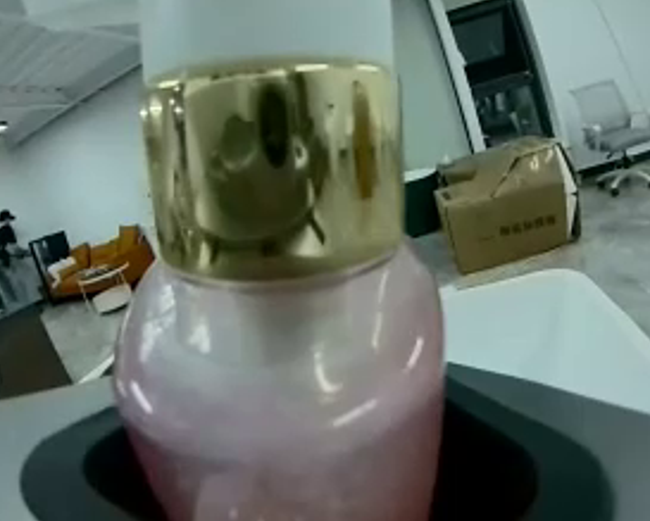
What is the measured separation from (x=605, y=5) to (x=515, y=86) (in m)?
1.227

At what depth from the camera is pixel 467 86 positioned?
307.4cm

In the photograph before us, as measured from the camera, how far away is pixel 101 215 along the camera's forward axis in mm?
4680

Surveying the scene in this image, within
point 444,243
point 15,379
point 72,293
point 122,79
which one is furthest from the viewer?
point 72,293

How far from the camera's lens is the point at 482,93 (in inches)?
125.70

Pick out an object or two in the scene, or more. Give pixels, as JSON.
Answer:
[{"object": "pink pump bottle", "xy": [279, 469]}]

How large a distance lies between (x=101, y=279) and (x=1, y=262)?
2.791 meters

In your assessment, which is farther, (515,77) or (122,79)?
(122,79)

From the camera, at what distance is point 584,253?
1.902m

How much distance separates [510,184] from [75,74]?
4.884 metres

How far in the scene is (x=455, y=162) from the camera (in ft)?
9.521

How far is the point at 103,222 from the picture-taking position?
4710 mm

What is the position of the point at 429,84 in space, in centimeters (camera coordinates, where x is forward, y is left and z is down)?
(321.4, -106.1, -171.8)

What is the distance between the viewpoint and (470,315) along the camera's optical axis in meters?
0.906

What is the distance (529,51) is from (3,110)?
620.6 cm

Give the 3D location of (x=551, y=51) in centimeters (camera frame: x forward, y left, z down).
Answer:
(272.4, -218.6, -189.8)

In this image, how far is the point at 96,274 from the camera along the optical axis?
395.2 centimetres

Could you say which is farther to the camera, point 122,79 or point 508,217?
point 122,79
